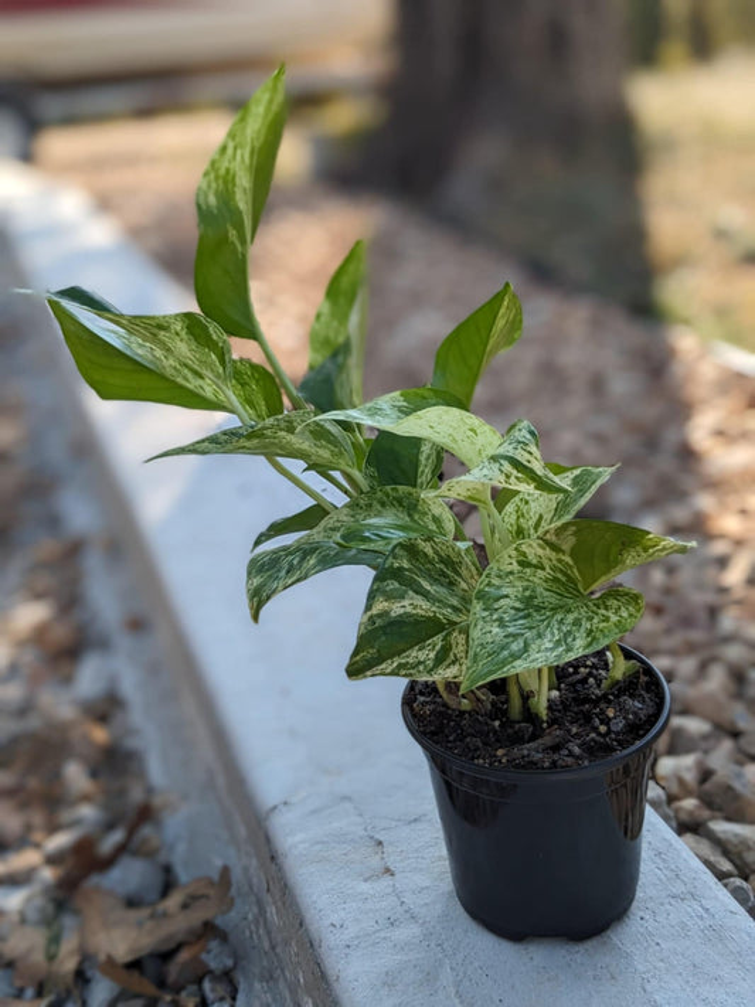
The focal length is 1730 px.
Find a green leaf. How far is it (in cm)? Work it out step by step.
Location: (237, 208)
Edges: (217, 322), (279, 70)
Size in pixels = sqrt((279 - 217)^2 + (322 - 70)^2) = 260 px
True size: about 10.1 cm
Distance from the camera = focal length * true size / size in pixels = 1730 * 10.1 / 260 = 67.2 cm
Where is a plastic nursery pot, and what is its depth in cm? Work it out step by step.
Location: (546, 836)
Edges: (449, 856), (642, 816)
Size in pixels = sqrt((642 - 449)^2 + (856 - 816)^2) = 197 px
True size: about 7.3 cm
Distance from the camera = focal length * true size / size in pixels = 1730 * 7.3 / 197 = 64.1 cm
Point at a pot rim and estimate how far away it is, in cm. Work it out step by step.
Location: (548, 774)
Edges: (427, 751), (667, 723)
Size in pixels = sqrt((667 - 427)^2 + (751 - 723)^2) = 242 px
True size: about 8.6 cm
Distance from the camera = focal length * true size / size in pixels = 1730 * 8.6 / 242 = 61.5 cm
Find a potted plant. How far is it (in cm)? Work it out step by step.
Location: (431, 587)
Edges: (197, 197), (636, 877)
Size in pixels = sqrt((636 - 197)^2 + (877 - 197)^2) = 809 px
True size: about 29.8 cm
Distance from the camera = focal length * true size / size in pixels = 1730 * 29.8 / 809 = 63.7 cm
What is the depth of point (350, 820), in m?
0.729
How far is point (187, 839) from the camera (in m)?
0.899
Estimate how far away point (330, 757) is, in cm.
77.4
